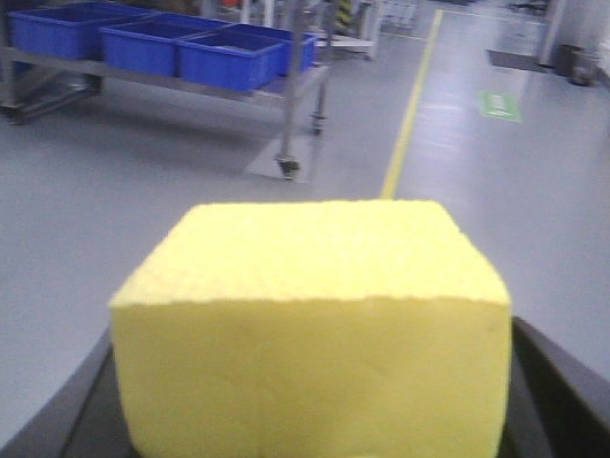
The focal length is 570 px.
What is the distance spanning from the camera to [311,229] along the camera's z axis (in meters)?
0.094

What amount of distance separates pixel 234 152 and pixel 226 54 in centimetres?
56.1

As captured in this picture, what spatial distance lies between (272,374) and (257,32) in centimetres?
281.8

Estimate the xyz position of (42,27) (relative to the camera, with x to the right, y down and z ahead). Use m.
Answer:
(-1.184, -0.913, 2.568)

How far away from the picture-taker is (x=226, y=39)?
2689 mm

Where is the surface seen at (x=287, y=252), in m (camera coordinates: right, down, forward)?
(-0.003, 0.004, 0.086)

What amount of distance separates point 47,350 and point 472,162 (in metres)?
2.219

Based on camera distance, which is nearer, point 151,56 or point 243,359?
point 243,359

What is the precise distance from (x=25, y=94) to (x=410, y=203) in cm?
318.1

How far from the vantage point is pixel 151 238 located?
6.586ft

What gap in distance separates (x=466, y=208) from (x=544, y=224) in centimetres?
32.7

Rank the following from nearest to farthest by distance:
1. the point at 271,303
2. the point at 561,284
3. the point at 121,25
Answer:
the point at 271,303 < the point at 561,284 < the point at 121,25

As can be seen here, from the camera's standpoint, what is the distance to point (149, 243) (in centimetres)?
198.1

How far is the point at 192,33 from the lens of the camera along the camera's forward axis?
2779mm

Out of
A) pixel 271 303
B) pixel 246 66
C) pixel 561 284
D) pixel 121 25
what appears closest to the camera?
pixel 271 303

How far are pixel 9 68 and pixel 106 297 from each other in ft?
5.259

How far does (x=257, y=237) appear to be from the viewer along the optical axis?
0.091 meters

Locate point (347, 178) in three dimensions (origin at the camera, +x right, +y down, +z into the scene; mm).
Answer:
(195, -233, 2620)

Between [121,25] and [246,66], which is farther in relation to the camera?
[121,25]

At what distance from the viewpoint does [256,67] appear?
7.596 ft

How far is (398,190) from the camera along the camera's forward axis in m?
2.573

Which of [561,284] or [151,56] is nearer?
[561,284]

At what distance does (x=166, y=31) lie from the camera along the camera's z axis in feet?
8.984
